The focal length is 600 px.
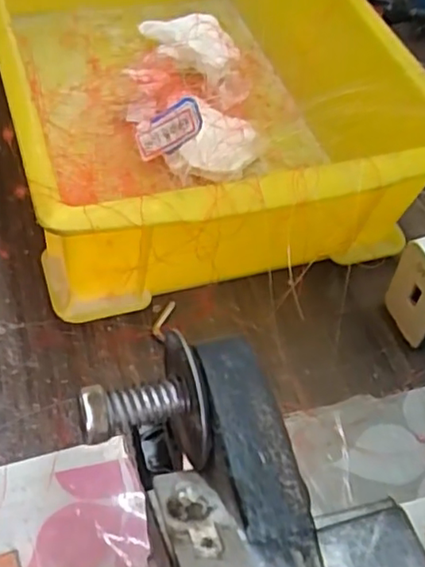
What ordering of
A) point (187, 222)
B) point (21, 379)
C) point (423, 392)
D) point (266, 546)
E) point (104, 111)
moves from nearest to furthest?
point (266, 546) → point (187, 222) → point (21, 379) → point (423, 392) → point (104, 111)

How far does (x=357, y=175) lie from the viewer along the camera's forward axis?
23.1cm

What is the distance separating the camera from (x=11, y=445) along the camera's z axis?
22.5 cm

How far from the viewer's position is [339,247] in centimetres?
28.5

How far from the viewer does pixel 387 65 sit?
0.28m

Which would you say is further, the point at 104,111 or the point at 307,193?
the point at 104,111

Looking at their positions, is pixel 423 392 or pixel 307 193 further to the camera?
pixel 423 392

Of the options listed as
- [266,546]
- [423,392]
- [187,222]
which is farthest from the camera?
[423,392]

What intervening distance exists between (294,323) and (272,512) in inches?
7.36

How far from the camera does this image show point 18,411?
0.23 metres

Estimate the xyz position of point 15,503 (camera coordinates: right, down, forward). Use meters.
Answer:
(-0.071, 0.079, 0.212)

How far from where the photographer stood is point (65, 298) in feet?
0.83

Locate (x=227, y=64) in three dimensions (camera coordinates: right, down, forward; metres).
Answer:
(0.008, -0.121, 0.335)

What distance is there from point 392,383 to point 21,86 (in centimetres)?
19.7

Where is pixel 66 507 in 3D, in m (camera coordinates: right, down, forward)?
(-0.053, 0.081, 0.214)

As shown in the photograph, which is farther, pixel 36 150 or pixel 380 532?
pixel 36 150

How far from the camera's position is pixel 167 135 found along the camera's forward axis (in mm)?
299

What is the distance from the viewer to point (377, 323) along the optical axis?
289mm

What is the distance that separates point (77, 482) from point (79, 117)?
7.91 inches

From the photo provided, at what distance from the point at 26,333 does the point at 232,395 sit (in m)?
0.17

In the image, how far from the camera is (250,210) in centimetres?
21.4

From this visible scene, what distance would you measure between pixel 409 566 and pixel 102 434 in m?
0.05

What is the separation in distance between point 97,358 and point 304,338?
9.3 cm
